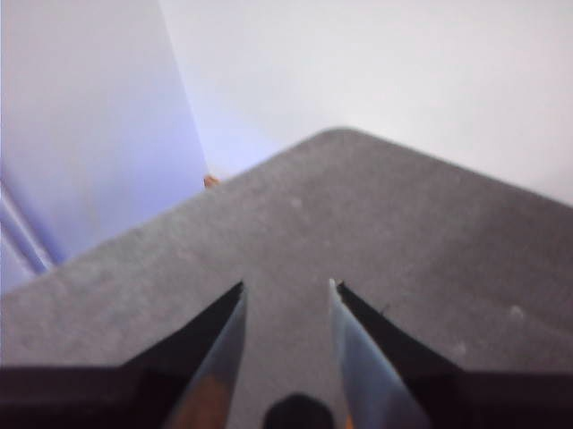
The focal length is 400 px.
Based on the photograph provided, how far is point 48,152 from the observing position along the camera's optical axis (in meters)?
1.020

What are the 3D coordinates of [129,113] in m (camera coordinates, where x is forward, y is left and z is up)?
(1.093, 0.443, 0.271)

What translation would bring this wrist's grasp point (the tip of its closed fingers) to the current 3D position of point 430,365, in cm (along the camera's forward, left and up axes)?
(-5.1, -2.8, -0.5)

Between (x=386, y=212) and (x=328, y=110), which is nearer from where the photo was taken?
(x=386, y=212)

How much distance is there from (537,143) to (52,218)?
1.140 metres

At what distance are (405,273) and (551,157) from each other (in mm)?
237

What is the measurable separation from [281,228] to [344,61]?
1.038 feet

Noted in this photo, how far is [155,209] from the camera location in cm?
127.4

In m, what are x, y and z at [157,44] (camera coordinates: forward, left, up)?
(1.057, 0.356, 0.442)

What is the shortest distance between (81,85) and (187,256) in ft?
2.378

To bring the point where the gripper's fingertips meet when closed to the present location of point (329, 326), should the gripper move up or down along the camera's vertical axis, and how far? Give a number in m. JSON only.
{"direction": "down", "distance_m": 0.086}

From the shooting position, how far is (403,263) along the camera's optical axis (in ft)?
1.476

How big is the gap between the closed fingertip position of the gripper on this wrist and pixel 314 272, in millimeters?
325

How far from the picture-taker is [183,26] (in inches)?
38.93

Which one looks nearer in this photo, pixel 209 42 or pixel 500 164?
pixel 500 164

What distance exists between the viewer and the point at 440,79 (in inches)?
21.59

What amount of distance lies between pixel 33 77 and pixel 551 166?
1038mm

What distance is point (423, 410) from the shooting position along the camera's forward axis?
2.68 inches

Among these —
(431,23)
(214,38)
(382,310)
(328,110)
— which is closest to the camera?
(382,310)

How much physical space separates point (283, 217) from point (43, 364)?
1.010 ft

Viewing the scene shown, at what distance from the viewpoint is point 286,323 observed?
40.6 centimetres

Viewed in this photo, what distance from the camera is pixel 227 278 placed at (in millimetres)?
464

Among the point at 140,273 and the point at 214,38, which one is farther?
the point at 214,38

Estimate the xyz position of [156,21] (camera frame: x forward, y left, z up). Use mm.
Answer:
(1034, 350, 489)

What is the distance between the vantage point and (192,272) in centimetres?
47.9

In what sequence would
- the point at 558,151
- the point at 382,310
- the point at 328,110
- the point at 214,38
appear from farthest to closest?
1. the point at 214,38
2. the point at 328,110
3. the point at 558,151
4. the point at 382,310

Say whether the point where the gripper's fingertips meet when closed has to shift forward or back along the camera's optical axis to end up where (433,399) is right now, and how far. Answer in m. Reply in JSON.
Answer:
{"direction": "back", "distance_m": 0.069}
